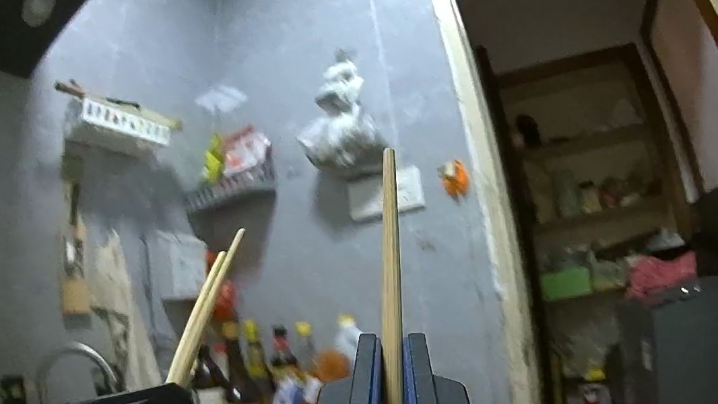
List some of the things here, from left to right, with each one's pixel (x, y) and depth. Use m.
- white plastic bag: [246, 149], 1.005 m
- white plastic bag: [345, 139], 0.862 m
- white wall socket: [365, 194], 0.920 m
- green plastic box: [570, 282], 1.756 m

